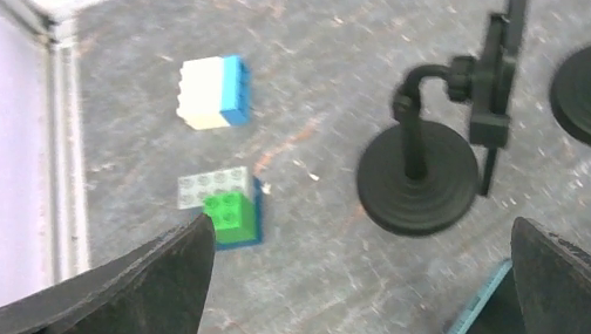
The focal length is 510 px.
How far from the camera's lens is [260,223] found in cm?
48.1

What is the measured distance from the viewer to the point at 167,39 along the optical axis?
61.2 centimetres

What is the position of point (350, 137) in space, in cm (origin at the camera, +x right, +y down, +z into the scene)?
(5.5, -2.9, 49.6)

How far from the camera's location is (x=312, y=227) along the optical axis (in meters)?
0.470

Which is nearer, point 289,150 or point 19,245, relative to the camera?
point 289,150

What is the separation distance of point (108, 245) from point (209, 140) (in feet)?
0.459

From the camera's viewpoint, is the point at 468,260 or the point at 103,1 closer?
the point at 468,260

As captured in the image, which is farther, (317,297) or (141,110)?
(141,110)

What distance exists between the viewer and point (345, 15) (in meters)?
0.558

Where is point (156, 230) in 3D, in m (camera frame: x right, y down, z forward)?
(-0.131, 0.061, 0.513)

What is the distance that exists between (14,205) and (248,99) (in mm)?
263

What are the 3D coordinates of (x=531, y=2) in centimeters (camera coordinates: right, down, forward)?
(24.8, -17.3, 50.1)

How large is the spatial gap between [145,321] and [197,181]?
14.61 inches

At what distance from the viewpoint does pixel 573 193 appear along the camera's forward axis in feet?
1.358

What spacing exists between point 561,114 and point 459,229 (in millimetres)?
143

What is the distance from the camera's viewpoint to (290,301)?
448 millimetres

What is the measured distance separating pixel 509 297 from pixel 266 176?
11.55 inches

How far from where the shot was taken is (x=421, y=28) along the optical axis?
52.5 cm

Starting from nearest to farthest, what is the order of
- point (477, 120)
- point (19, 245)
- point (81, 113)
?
1. point (477, 120)
2. point (19, 245)
3. point (81, 113)

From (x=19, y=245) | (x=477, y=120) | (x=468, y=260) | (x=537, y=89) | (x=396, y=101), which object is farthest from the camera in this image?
(x=19, y=245)

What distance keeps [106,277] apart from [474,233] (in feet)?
1.235

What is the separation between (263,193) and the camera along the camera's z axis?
1.632 feet

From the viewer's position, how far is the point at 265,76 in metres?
0.552
